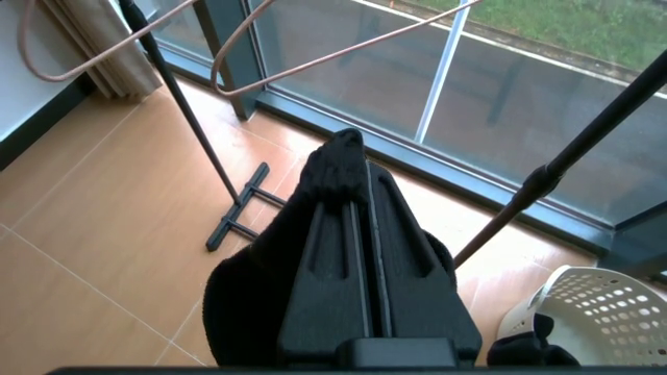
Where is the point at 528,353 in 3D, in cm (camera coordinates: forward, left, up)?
(78.0, -46.4, -38.4)

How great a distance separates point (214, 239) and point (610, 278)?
4.042ft

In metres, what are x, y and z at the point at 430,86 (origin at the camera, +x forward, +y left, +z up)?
(1.104, -0.329, 0.339)

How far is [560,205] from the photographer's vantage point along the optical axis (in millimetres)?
1255

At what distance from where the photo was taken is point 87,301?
115.6 centimetres

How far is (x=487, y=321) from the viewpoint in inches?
44.19

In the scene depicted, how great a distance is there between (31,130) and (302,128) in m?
1.180

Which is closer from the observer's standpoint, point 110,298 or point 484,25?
point 484,25

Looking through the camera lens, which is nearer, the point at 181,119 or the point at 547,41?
the point at 547,41

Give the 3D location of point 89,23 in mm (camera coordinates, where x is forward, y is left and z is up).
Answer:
(1194, 872, 601)

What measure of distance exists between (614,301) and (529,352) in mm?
406

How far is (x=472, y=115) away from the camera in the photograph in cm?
111.4

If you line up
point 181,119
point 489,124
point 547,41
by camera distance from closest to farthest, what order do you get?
point 547,41 → point 489,124 → point 181,119

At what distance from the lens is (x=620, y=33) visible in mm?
715

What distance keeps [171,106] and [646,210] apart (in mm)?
1886

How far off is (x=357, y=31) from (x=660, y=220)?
3.576 feet

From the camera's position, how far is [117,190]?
1358mm

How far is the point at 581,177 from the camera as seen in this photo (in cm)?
110.6

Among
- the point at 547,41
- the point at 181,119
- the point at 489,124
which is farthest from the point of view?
the point at 181,119

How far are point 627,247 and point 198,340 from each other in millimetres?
1443

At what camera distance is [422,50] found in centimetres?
100.3

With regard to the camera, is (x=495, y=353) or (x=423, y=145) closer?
(x=495, y=353)

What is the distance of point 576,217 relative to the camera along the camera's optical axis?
1.243 m
